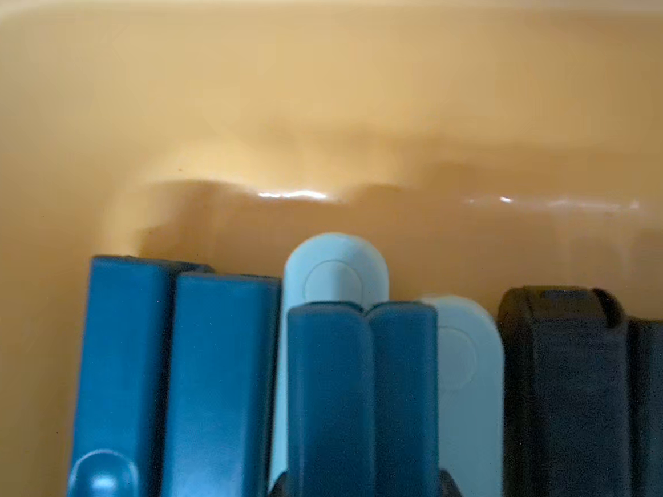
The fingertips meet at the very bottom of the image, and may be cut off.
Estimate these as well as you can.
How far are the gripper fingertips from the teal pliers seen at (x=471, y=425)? 3 centimetres
